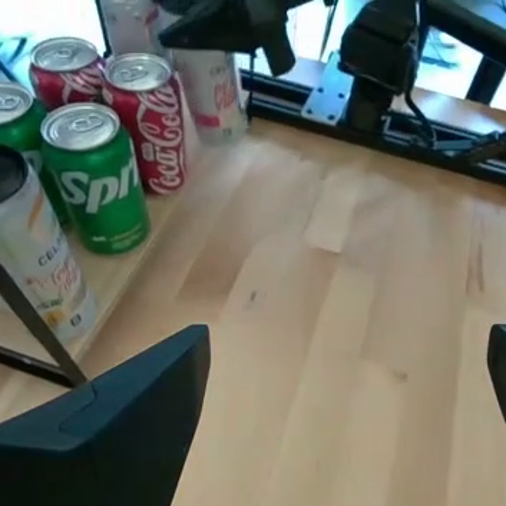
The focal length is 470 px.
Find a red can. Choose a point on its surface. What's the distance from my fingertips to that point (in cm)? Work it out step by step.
Where the fingertips would meet: pixel (345, 344), depth ≈ 11.0 cm
Red can: pixel (144, 98), depth ≈ 38.2 cm
Ahead = object depth - fingertip depth = 38.2 - 11.0 = 27.2 cm
Right of the fingertips ≈ -14.1 cm
Down from the fingertips ≈ -15.5 cm
Straight-line distance = √(ahead² + right² + down²) = √(27.2² + (-14.1)² + (-15.5)²) = 34.3 cm
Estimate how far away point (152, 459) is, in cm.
7.6
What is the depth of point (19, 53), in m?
2.114
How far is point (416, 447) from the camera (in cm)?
39.6
